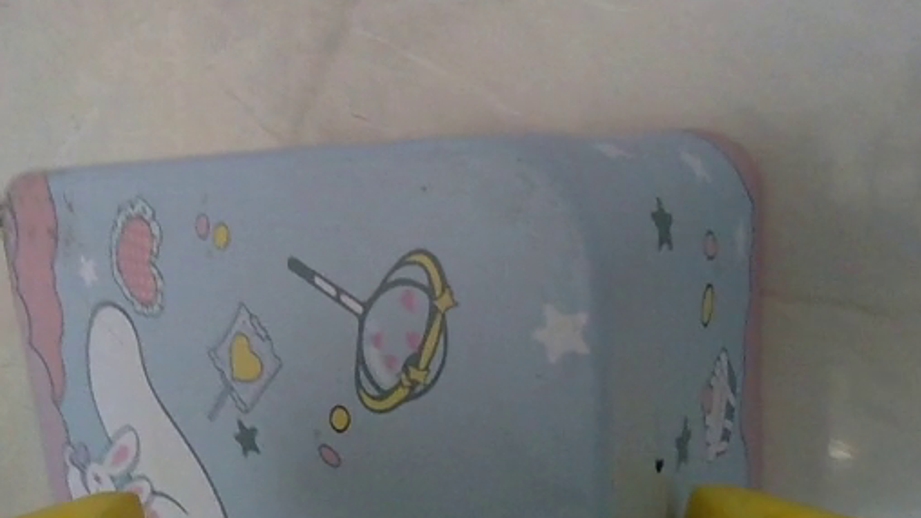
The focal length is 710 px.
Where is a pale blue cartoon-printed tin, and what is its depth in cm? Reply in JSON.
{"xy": [415, 392], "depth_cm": 8.4}
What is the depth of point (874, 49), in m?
0.11
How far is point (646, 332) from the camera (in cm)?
8.1
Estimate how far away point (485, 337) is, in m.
0.08
